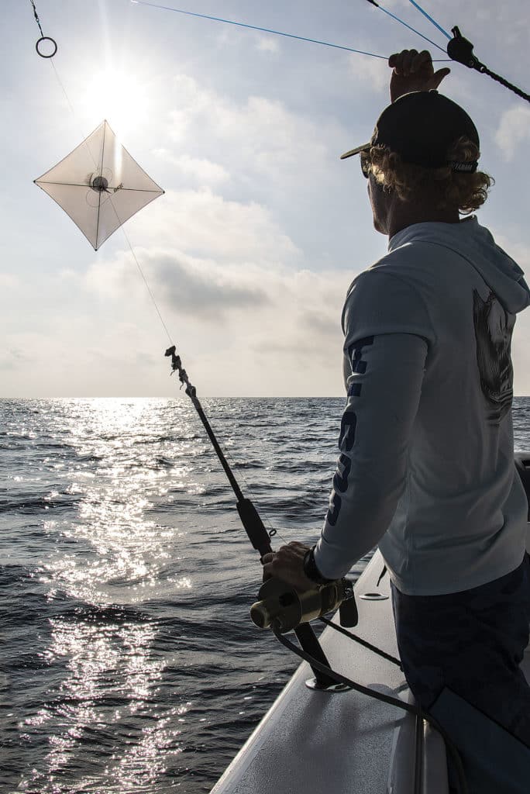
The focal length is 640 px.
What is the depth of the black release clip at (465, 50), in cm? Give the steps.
Edges: (451, 30), (482, 66)
True size ≈ 25.2 cm
Size in the image = √((482 - 451)² + (66 - 30)²) = 48 px
Distance from the camera = focal length × true size / size in the image = 640 × 25.2 / 48 = 336.0 cm
